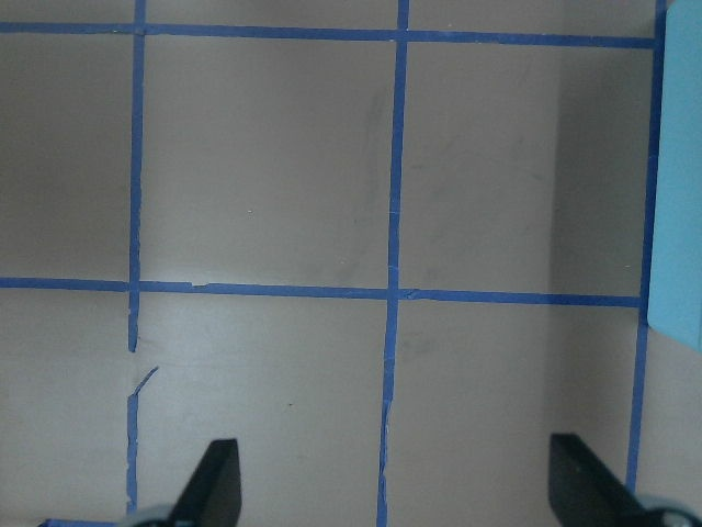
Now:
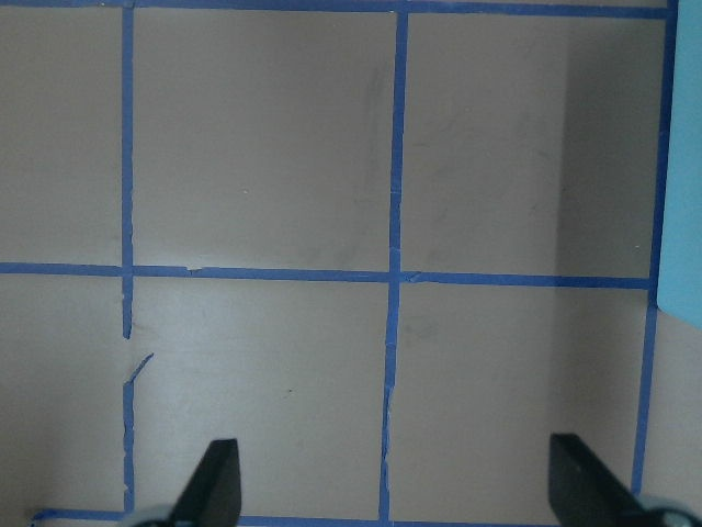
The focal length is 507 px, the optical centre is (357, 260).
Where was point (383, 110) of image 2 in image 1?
[382, 133]
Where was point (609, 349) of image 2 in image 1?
[601, 366]
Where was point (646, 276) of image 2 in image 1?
[637, 294]
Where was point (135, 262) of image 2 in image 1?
[142, 278]
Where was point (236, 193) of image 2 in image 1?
[240, 212]
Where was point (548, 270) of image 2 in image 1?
[542, 288]
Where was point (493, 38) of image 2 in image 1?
[488, 66]
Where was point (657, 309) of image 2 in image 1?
[648, 326]
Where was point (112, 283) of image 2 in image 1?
[119, 298]
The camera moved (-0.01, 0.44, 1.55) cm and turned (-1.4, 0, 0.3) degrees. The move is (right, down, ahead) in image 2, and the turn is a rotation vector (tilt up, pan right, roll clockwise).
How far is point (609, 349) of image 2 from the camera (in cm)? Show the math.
In image 1: (601, 366)
Lens distortion: small
Without the rotation = (601, 366) rotated by (1.4, 0, -0.3) degrees = (600, 352)
Disparity in x = 600 - 609 = -9 px, too small to triangulate
Depth: about 47.1 cm
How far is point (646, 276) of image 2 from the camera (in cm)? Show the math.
In image 1: (637, 294)
Lens distortion: small
Without the rotation = (637, 294) rotated by (1.4, 0, -0.3) degrees = (637, 280)
Disparity in x = 637 - 646 = -9 px, too small to triangulate
Depth: about 46.5 cm
